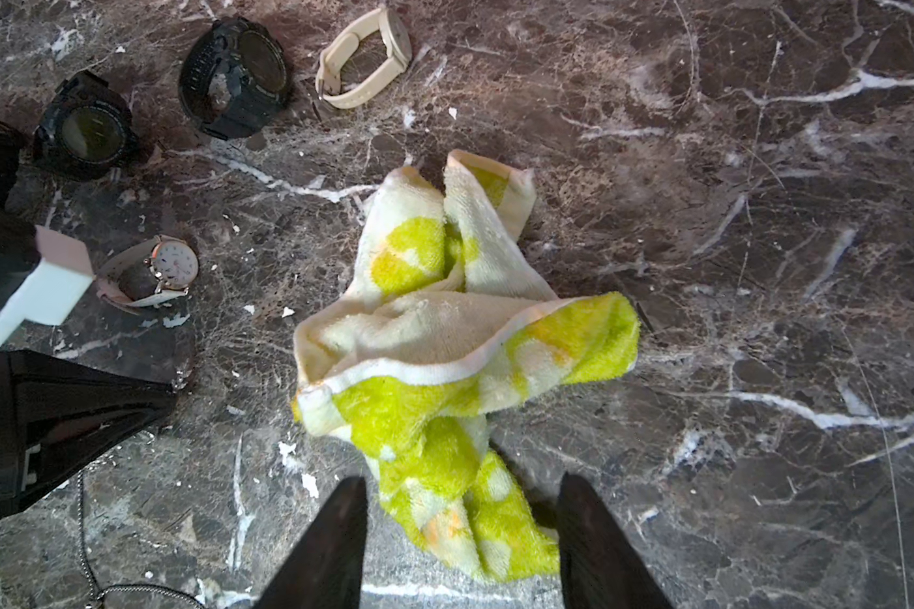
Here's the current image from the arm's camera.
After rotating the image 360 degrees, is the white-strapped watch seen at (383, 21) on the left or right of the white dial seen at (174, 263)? right
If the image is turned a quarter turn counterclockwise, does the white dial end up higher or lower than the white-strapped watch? lower
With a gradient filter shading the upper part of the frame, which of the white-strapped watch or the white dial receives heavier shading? the white-strapped watch
